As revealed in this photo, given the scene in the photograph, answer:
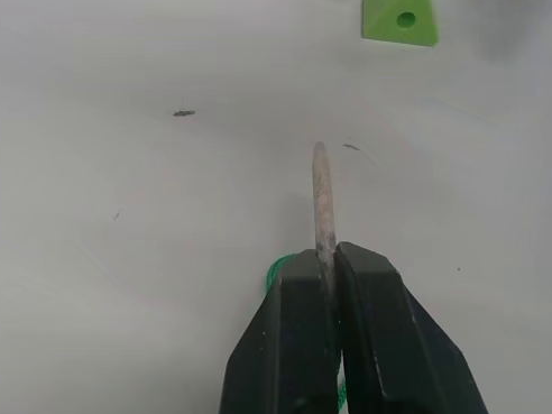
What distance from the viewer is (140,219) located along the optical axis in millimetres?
135

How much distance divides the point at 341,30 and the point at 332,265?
13.1 centimetres

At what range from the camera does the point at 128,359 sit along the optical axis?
117 millimetres

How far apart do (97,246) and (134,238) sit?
11 mm

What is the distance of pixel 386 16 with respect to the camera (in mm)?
173

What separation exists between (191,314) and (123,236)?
33 mm

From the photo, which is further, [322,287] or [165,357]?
[165,357]

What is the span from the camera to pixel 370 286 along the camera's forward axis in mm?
72

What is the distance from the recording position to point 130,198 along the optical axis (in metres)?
0.140

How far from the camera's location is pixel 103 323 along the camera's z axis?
0.120 meters

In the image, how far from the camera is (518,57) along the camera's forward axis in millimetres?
185

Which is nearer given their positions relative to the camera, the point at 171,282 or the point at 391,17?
the point at 171,282

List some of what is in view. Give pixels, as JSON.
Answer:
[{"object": "lace", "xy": [320, 195]}]

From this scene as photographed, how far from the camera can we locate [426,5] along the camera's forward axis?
0.168m

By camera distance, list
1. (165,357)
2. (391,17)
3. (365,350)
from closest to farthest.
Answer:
(365,350) < (165,357) < (391,17)

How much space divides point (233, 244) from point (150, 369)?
0.041m

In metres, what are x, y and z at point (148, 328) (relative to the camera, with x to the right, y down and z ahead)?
(-0.035, 0.033, 0.119)

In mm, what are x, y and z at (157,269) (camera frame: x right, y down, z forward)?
(-34, 18, 127)
